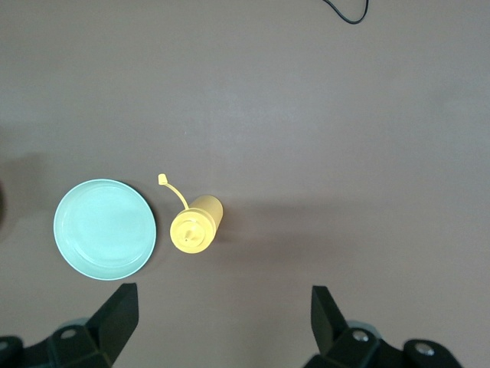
The span of the plate from edge to edge is 19.7 cm.
